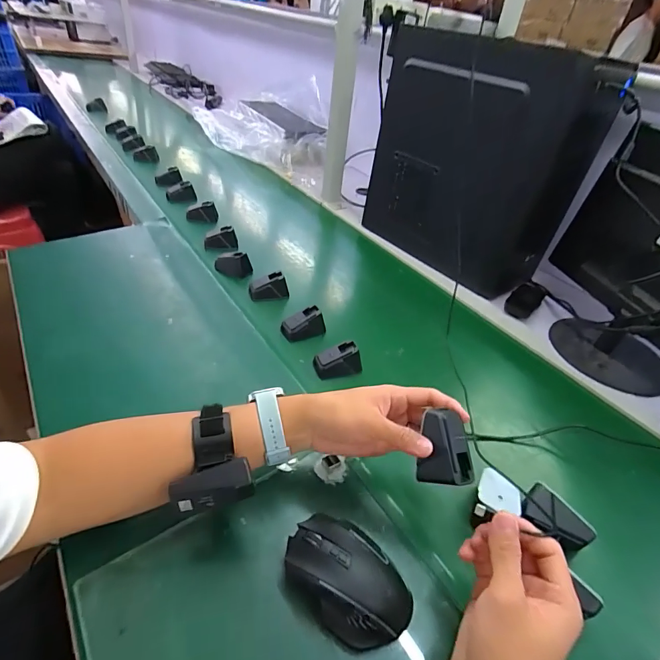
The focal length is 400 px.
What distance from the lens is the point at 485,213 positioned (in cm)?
77.2

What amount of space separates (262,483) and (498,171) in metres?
0.672

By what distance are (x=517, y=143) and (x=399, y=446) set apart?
60.4cm

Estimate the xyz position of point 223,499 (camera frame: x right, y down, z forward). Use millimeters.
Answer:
(-91, 145, 339)

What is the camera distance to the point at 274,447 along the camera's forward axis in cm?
38.8

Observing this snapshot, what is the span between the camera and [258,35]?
1.598 meters

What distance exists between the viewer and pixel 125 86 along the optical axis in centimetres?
218.4

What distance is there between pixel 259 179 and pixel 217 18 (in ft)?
3.602

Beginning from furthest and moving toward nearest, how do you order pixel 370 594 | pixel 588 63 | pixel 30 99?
pixel 30 99
pixel 588 63
pixel 370 594

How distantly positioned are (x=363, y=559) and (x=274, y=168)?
1139 mm

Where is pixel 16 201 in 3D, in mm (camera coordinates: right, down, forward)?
(-1087, -447, 1371)

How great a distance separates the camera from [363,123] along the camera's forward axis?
1467mm

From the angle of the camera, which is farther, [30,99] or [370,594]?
[30,99]

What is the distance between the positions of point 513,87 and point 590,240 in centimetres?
30.7

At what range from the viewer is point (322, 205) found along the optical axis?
107.9cm

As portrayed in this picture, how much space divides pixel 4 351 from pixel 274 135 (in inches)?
37.46

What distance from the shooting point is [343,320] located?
91.6 cm

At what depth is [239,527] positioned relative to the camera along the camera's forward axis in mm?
392

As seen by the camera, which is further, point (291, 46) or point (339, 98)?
point (291, 46)

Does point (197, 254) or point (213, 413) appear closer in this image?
point (213, 413)

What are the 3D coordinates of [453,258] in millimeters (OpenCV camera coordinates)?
(252, -145, 807)

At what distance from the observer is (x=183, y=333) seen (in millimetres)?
599

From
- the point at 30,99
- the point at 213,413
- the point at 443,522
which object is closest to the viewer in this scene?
the point at 213,413
